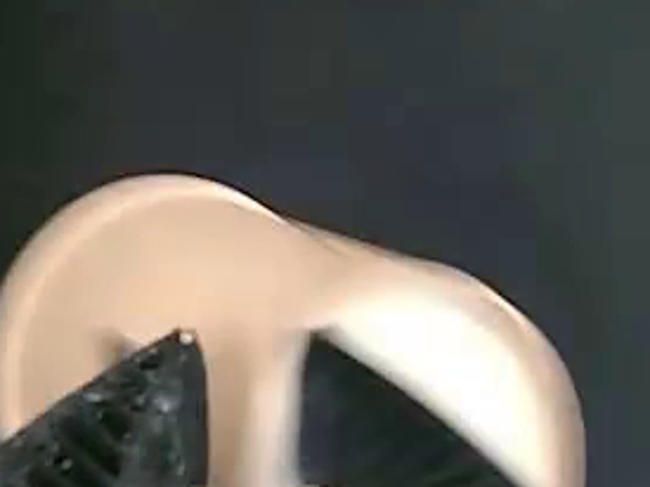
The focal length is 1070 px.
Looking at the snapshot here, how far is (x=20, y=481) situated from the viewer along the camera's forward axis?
0.104 meters

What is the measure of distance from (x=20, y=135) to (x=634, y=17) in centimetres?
15.9

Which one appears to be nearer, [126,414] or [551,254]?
[126,414]

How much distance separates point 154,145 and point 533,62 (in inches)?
3.90

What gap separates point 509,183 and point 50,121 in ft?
0.364

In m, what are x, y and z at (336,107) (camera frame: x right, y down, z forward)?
(0.003, -0.030, 0.233)

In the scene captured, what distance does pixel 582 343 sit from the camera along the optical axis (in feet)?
0.890

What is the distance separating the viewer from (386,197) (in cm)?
24.0

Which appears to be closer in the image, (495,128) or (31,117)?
(31,117)

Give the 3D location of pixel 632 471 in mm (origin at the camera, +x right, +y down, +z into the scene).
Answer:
(79, 59, 282)

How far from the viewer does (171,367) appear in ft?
0.416

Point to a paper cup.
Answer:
[109,275]

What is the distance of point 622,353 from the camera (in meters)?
0.278

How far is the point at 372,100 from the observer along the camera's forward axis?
0.777 ft

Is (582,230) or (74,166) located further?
(582,230)

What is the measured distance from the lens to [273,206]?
0.226 meters

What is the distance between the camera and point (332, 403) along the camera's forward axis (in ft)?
0.405

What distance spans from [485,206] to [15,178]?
0.110 metres
